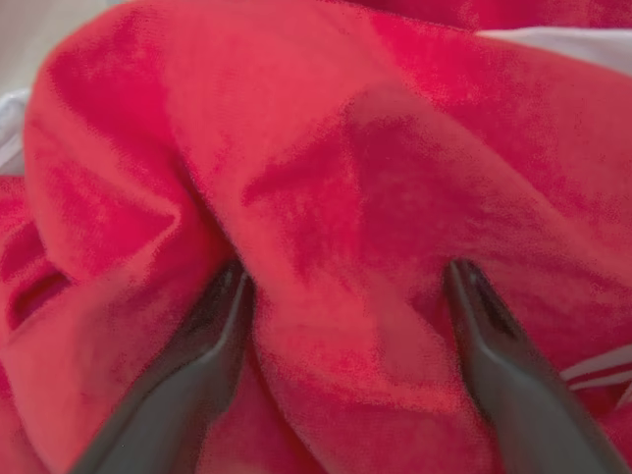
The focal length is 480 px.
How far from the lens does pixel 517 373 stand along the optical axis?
0.263ft

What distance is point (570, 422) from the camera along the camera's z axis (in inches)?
2.72

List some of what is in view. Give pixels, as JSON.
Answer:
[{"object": "clothing", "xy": [396, 135]}]

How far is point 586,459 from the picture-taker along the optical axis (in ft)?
0.207

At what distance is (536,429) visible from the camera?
72 mm

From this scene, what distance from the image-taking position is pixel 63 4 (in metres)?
0.109
